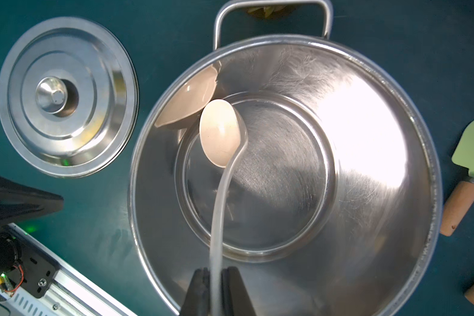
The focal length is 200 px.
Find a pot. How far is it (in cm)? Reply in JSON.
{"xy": [334, 201], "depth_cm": 32.2}
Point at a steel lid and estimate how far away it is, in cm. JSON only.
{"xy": [68, 85], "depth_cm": 34.1}
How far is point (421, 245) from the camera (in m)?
0.172
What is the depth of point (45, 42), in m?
0.352
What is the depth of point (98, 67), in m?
0.341
